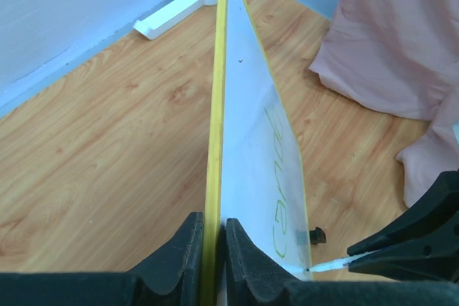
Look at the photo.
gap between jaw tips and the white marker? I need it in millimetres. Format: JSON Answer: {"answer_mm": 217}
